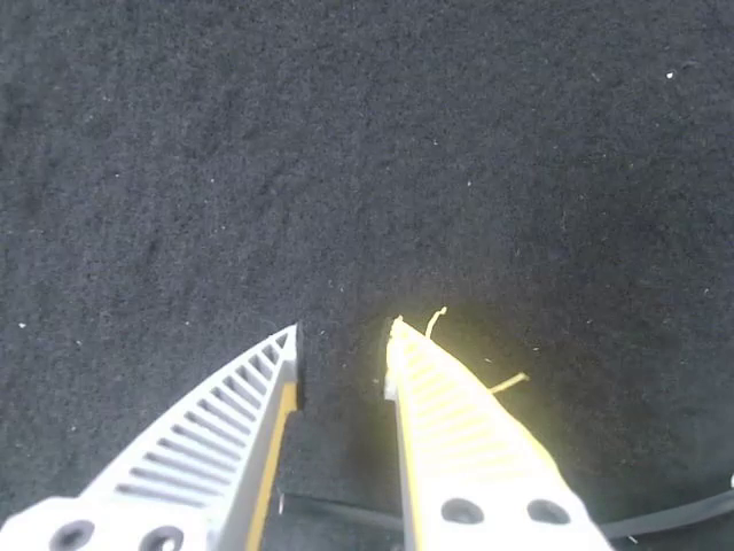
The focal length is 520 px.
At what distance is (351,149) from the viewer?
17.9 centimetres

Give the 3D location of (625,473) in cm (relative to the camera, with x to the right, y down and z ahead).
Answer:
(7.8, 5.9, 15.1)

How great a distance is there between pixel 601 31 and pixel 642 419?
138mm

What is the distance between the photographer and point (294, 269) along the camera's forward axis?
0.549 feet

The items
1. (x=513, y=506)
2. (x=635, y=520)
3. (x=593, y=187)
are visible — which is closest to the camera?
(x=513, y=506)

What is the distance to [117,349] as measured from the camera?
160 millimetres

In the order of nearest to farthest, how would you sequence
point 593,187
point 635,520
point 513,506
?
point 513,506 < point 635,520 < point 593,187

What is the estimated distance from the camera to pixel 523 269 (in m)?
0.17

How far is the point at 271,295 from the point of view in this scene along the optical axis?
0.541ft

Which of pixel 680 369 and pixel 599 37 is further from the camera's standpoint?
pixel 599 37

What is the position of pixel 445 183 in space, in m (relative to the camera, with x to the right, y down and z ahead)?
(0.031, -0.029, 0.177)

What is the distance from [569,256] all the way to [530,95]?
0.06 meters

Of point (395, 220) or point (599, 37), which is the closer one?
point (395, 220)

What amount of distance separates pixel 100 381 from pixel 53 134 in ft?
0.29

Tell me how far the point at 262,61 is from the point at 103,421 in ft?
0.43

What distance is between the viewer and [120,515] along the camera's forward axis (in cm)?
7.0

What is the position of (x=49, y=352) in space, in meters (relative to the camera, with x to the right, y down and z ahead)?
(-0.093, 0.026, 0.161)

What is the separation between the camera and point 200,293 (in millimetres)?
165

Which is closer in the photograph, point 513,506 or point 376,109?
point 513,506

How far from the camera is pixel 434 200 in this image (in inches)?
6.87

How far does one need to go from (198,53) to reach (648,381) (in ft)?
0.61

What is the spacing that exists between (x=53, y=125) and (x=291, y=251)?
96 mm

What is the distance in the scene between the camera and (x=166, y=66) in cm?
18.9
